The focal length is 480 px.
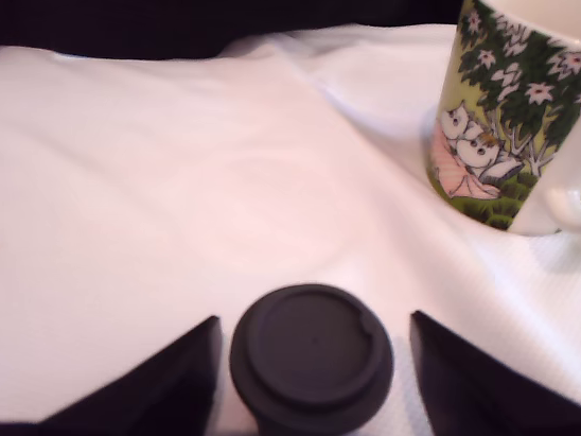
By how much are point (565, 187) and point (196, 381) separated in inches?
5.56

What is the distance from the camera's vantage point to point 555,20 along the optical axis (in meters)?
0.196

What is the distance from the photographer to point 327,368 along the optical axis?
9.5 cm

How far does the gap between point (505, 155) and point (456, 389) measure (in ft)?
0.338

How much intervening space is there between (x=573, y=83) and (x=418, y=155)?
9.1cm

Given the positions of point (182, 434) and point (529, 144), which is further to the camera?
point (529, 144)

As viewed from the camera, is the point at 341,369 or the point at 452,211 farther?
the point at 452,211

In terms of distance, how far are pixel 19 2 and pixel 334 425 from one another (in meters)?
0.266

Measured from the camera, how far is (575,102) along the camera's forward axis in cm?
15.0

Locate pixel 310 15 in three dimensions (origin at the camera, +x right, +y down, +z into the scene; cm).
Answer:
(1.2, -12.8, 30.4)

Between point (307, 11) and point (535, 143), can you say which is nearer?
point (535, 143)

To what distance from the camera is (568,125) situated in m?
0.155

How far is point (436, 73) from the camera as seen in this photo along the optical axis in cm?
30.3

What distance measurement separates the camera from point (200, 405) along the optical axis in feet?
0.372

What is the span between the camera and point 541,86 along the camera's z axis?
0.152 m

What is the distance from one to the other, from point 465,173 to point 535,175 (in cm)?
2.6

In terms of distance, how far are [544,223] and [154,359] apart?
0.512ft

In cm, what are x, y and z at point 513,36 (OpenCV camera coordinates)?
(7.0, -5.7, 15.1)

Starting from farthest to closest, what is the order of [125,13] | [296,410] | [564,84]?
[125,13] > [564,84] > [296,410]

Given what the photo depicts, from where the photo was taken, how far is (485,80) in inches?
6.55

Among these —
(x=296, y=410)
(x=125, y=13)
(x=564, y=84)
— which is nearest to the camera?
(x=296, y=410)

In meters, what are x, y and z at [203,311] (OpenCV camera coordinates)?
(-0.029, 0.031, 0.158)

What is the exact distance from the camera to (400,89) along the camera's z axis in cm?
28.4
